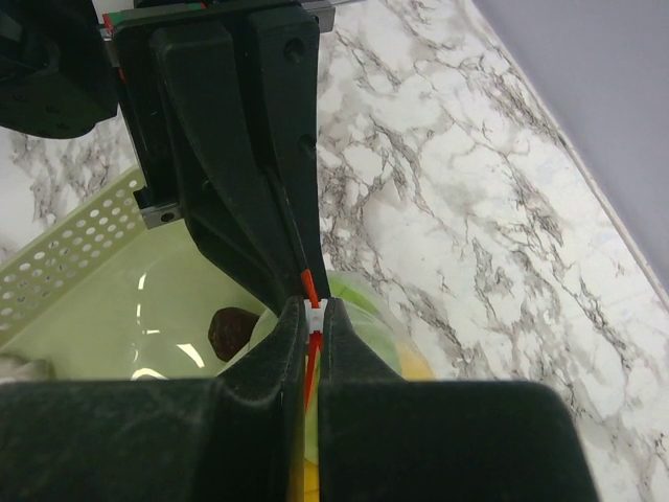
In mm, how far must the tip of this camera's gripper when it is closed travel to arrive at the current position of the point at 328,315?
26

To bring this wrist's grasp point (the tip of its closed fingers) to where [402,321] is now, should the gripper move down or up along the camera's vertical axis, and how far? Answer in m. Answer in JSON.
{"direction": "down", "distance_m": 0.051}

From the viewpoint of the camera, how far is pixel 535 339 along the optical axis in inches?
16.59

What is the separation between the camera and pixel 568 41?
482mm

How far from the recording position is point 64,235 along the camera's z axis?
37.6 centimetres

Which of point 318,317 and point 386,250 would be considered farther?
point 386,250

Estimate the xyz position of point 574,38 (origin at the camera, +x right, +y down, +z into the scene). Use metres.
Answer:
(0.275, -0.250, 0.471)

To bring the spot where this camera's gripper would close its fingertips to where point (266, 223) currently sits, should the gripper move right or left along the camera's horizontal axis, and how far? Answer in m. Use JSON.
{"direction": "left", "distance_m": 0.020}

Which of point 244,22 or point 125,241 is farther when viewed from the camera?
point 125,241

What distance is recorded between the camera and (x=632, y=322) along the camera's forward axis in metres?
0.431

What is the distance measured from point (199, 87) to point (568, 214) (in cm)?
47.2

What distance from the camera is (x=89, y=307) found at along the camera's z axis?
0.418 metres

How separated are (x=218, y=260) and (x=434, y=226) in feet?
1.072

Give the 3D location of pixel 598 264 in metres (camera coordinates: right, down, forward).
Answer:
(0.292, 0.012, 0.455)

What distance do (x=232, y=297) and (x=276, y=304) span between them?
0.861 ft

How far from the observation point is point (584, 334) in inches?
16.74

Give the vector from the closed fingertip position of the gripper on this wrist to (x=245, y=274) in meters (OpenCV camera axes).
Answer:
(-0.035, -0.010, 0.034)

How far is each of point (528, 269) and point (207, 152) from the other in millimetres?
409

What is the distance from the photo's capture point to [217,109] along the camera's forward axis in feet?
0.420

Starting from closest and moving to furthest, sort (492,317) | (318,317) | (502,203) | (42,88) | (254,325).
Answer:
1. (318,317)
2. (42,88)
3. (254,325)
4. (492,317)
5. (502,203)

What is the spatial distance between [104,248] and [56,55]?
0.274 m

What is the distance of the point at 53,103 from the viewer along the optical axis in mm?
201

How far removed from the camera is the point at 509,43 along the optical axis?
57.1 cm

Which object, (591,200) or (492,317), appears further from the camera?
(591,200)

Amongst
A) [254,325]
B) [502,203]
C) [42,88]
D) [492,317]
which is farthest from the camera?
[502,203]

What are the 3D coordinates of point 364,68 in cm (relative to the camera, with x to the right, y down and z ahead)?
(3.6, -24.9, 55.1)

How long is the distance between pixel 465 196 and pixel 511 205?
0.055 metres
